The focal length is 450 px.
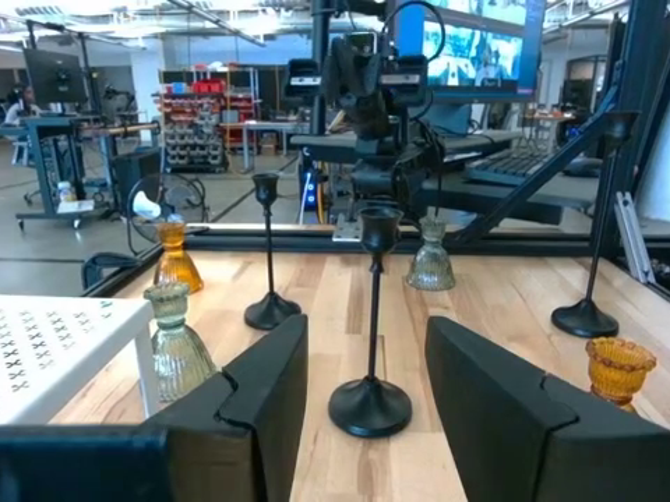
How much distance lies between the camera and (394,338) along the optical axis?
394 millimetres

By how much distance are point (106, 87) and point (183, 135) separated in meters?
0.844

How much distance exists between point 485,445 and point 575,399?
0.71 inches

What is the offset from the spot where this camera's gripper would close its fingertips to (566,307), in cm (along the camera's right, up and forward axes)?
(20.8, -3.3, 31.5)

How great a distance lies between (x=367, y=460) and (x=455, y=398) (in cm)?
21.2

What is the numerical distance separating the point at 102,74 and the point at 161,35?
1.981ft

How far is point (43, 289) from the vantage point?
2199 millimetres

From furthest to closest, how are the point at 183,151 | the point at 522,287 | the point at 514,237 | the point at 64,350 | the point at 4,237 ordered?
the point at 183,151, the point at 4,237, the point at 514,237, the point at 522,287, the point at 64,350

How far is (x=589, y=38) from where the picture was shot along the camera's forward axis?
3.161 meters

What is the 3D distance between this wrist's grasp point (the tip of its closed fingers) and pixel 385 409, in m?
0.219

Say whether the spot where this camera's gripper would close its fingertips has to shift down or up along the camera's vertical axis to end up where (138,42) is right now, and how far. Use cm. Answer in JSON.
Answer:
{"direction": "up", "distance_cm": 174.2}

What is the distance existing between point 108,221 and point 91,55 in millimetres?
1641

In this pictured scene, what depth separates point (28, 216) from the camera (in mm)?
3019

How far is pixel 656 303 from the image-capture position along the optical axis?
1.459 feet

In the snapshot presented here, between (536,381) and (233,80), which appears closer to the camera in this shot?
(536,381)

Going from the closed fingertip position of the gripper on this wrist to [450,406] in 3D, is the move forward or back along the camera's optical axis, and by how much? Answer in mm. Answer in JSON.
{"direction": "back", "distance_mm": 19}

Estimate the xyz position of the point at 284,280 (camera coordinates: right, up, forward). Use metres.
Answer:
(-0.056, -0.033, 0.496)

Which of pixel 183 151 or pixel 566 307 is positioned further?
pixel 183 151

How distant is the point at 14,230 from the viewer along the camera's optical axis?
2884 mm

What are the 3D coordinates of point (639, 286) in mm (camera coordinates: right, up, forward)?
(319, -37, 474)

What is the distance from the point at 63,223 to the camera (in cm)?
300.3

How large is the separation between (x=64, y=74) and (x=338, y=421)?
420.7 cm

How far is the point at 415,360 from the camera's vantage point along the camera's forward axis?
36.7 cm

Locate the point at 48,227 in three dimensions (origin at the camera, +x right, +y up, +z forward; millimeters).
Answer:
(-1885, 151, 2918)

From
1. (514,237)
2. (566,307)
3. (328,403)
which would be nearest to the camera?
(328,403)

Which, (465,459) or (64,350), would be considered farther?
(64,350)

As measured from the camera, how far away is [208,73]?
3.740 metres
